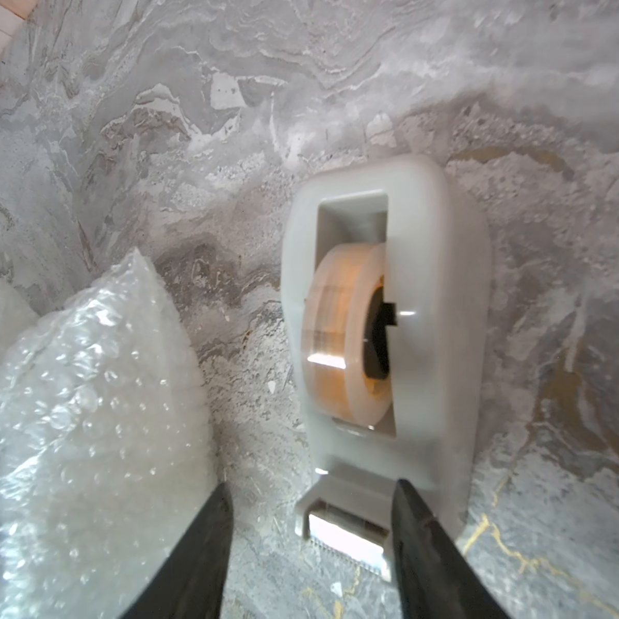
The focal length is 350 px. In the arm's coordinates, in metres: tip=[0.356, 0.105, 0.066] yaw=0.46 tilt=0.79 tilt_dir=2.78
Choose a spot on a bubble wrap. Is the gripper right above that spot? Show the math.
Bubble wrap: at (92, 413)
Where the gripper would land: (348, 481)
Offset right in the image ≈ -0.081 m
Offset up in the image ≈ 0.016 m
Image right, in the arm's axes = (cos(yaw), sin(yaw)) = (cos(0.46), sin(0.46)) = (0.896, 0.444)
Image up, in the arm's axes = (-sin(yaw), cos(yaw)) = (-0.444, 0.896)
Move = offset right * image right + offset up * image up = -0.081 * (0.896, 0.444) + 0.016 * (-0.444, 0.896) = (-0.080, -0.022) m
Goal = tip + move = (0.356, 0.105) + (-0.080, -0.022) = (0.276, 0.083) m
Distance to move = sqrt((-0.080)^2 + (-0.022)^2) = 0.083 m
Lined up (within 0.02 m)? 0.083 >= 0.02, so no
